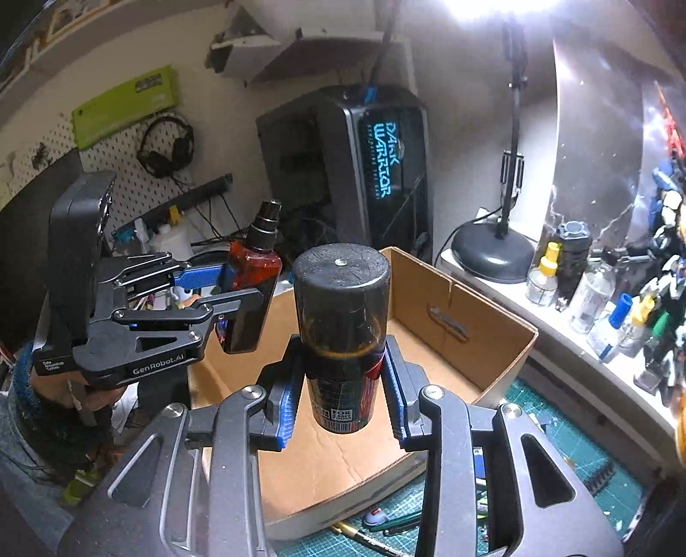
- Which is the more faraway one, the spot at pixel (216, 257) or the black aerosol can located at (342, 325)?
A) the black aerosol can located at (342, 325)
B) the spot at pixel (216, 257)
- B
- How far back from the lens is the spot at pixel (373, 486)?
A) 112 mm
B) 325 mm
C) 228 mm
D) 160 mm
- D
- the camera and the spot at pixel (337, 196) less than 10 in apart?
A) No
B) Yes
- A
